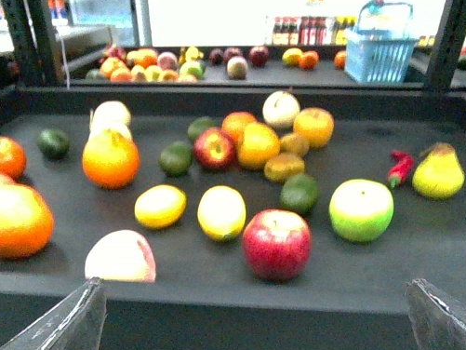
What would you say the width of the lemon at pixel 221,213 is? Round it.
7 cm

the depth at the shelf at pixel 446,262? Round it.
49 cm

